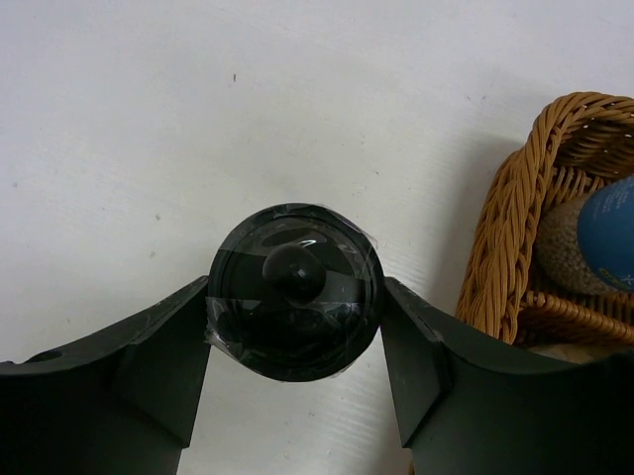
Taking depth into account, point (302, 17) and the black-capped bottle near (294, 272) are 9.8 inches apart.
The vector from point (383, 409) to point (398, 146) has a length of 6.7 inches.
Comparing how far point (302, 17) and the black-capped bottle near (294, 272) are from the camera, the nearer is the black-capped bottle near (294, 272).
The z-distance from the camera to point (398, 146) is 10.4 inches.
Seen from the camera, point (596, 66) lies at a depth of 11.1 inches.
